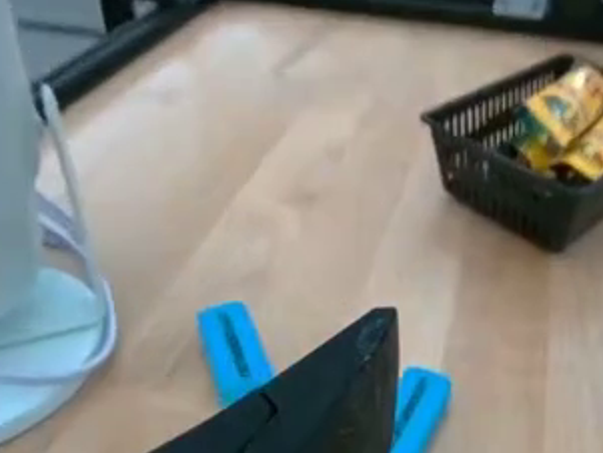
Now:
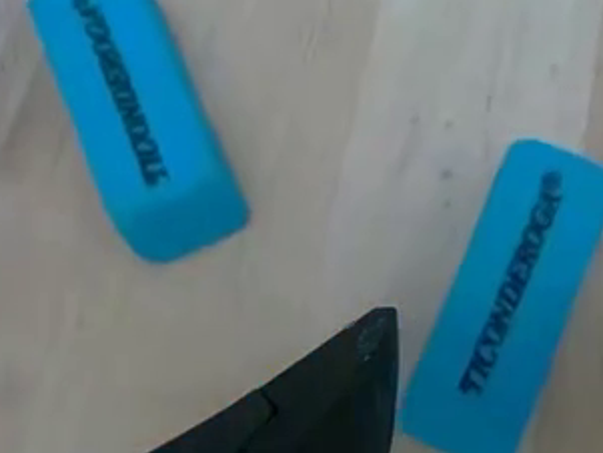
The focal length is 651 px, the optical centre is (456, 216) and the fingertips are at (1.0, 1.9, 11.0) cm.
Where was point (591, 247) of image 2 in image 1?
[441, 406]
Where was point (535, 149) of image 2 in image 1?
[414, 365]
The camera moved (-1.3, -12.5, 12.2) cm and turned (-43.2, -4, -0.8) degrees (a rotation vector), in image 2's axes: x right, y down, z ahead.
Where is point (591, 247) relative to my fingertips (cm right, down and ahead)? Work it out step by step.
Same point in image 1: (441, 406)
Lens distortion: small
With the camera's turn undone = (441, 406) rotated by (43.2, 4, 0.8) degrees = (490, -115)
Disparity in y = -115 - 247 = -362 px
Pixels from centre = -115 - 216 = -331 px
Depth = (focal length × move down - pixels from centre × move ahead) / disparity = (651 × (-12.5) - (-331) × 12.2) / (-362) = (-8137.5 - (-4038.2)) / (-362) = -4099.3 / (-362) = 11.3 cm
Right of the camera = (x - centre x) × depth / focal length = (591 - 456) × 11.3 / 651 = 2.3 cm
Down from the camera = (y - centre y) × depth / focal length = (247 - 216) × 11.3 / 651 = 0.5 cm
Offset = (right, down, depth) - fingertips = (2.3, 0.5, 11.3) - (1.0, 1.9, 11.0) = (1.3, -1.4, 0.3) cm
Would the fingertips close on that exact spot? maybe
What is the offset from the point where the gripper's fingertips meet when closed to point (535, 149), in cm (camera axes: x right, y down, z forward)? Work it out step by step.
Same point in image 1: (414, 365)
Lens distortion: small
With the camera's turn undone = (414, 365) rotated by (43.2, 4, 0.8) degrees = (461, -165)
Disparity in y = -165 - 149 = -314 px
Pixels from centre = -165 - 216 = -381 px
Depth = (focal length × move down - pixels from centre × move ahead) / disparity = (651 × (-12.5) - (-381) × 12.2) / (-314) = (-8137.5 - (-4648.2)) / (-314) = -3489.3 / (-314) = 11.1 cm
Right of the camera = (x - centre x) × depth / focal length = (535 - 456) × 11.1 / 651 = 1.3 cm
Down from the camera = (y - centre y) × depth / focal length = (149 - 216) × 11.1 / 651 = -1.1 cm
Offset = (right, down, depth) - fingertips = (1.3, -1.1, 11.1) - (1.0, 1.9, 11.0) = (0.3, -3.0, 0.1) cm
Would the fingertips close on that exact spot? no
